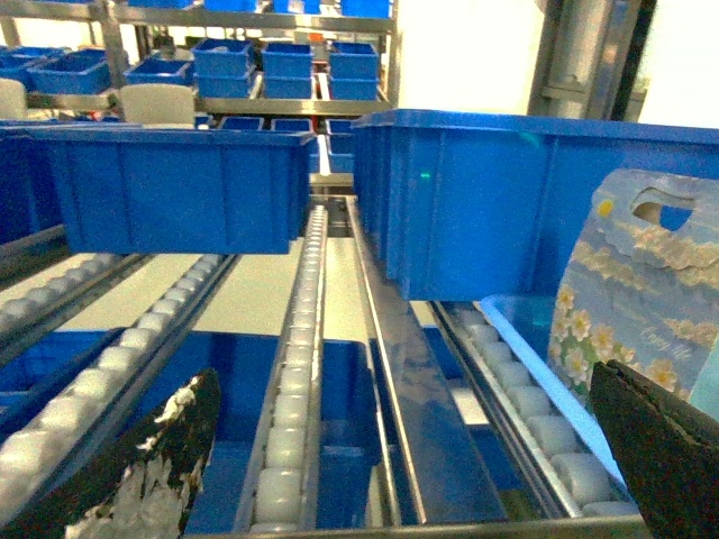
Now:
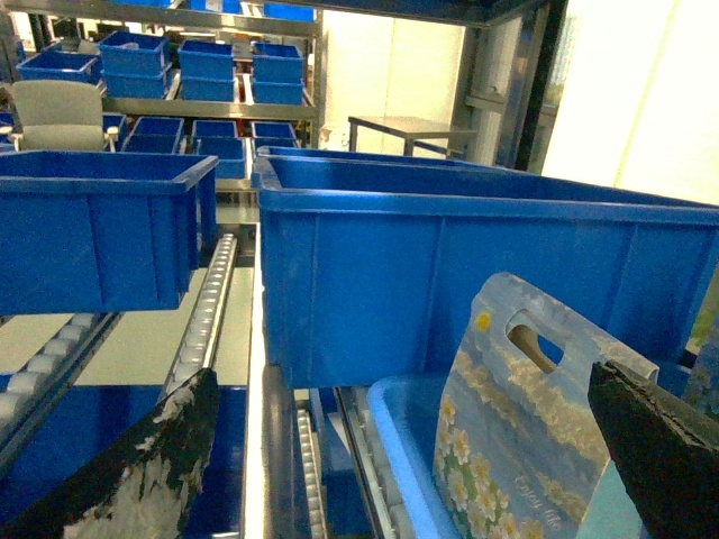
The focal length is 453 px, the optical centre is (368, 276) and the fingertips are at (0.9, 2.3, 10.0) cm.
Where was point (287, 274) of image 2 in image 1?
[411, 189]
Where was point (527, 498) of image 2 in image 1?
[654, 344]
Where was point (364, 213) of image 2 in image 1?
[484, 131]
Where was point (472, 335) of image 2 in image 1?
[594, 222]
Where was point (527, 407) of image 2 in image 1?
[655, 263]
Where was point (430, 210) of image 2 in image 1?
[545, 129]
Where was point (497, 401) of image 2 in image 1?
[620, 273]
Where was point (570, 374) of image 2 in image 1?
[701, 222]
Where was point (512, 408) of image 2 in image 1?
[637, 274]
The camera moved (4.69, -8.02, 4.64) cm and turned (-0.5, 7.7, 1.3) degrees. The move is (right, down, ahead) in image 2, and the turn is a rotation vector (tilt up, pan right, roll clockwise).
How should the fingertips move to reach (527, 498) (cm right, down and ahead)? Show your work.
In image 1: (654, 344)
Lens distortion: small
Corrected for the turn = (654, 344) rotated by (0.5, -7.7, -1.3) degrees = (576, 330)
Shift in y = 330 - 498 = -168 px
Pixels from centre = 330 - 276 = 54 px
Depth = (focal length × move down - pixels from centre × move ahead) / shift = (453 × (-8.02) - 54 × 4.64) / (-168) = (-3633.06 - 250.56) / (-168) = -3883.62 / (-168) = 23.1 cm
Right of the camera ≈ 8.2 cm
Down from the camera ≈ 11.5 cm
From the fingertips = (right, down, depth) - fingertips = (8.2, 11.5, 23.1) - (0.9, 2.3, 10.0) = (7.3, 9.2, 13.1) cm
Would closing now pinch that exact spot? no
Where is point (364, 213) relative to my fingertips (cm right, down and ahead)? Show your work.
In image 1: (484, 131)
Lens distortion: small
Corrected for the turn = (484, 131) rotated by (0.5, -7.7, -1.3) degrees = (418, 128)
Shift in y = 128 - 213 = -85 px
Pixels from centre = 128 - 276 = -148 px
Depth = (focal length × move down - pixels from centre × move ahead) / shift = (453 × (-8.02) - (-148) × 4.64) / (-85) = (-3633.06 - (-686.72)) / (-85) = -2946.34 / (-85) = 34.7 cm
Right of the camera = (x - centre x) × depth / focal length = (364 - 368) × 34.7 / 453 = -0.3 cm
Down from the camera = (y - centre y) × depth / focal length = (213 - 276) × 34.7 / 453 = -4.8 cm
From the fingertips = (right, down, depth) - fingertips = (-0.3, -4.8, 34.7) - (0.9, 2.3, 10.0) = (-1.2, -7.1, 24.7) cm
Would closing now pinch that exact spot? no
